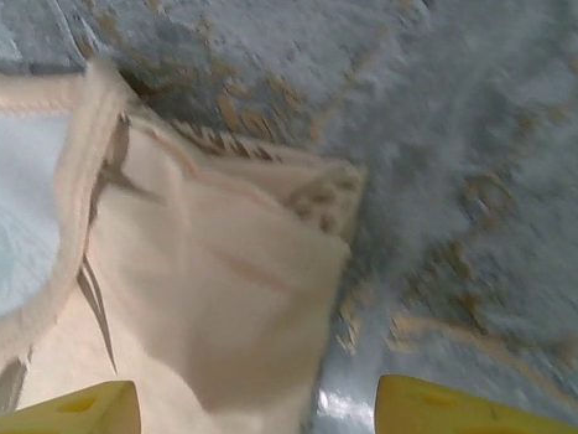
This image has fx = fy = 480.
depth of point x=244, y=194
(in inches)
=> 4.0
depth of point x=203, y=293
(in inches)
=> 4.0
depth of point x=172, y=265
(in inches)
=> 4.0
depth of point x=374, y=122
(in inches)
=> 4.3
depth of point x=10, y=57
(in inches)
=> 5.2
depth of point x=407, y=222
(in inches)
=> 4.4
